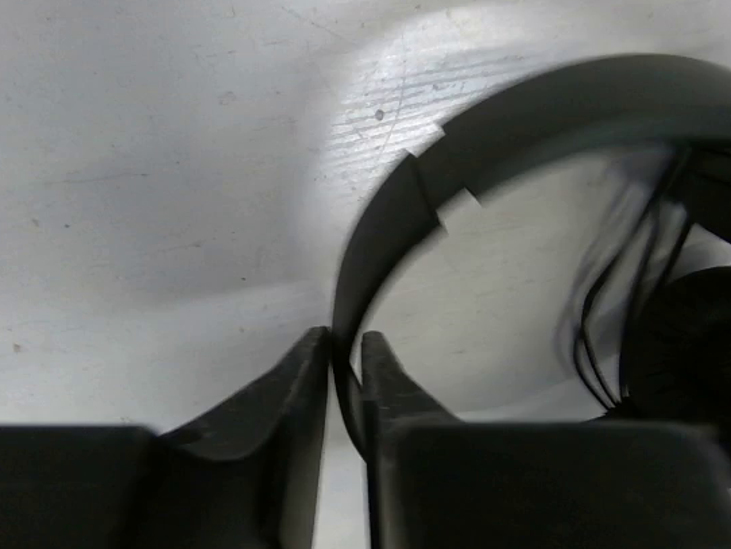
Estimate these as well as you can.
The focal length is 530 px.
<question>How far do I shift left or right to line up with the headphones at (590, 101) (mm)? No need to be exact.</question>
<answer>right 47mm</answer>
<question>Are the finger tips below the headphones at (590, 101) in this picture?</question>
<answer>yes</answer>
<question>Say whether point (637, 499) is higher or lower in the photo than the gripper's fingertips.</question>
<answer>lower</answer>
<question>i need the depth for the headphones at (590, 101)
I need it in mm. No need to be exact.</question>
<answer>96mm</answer>
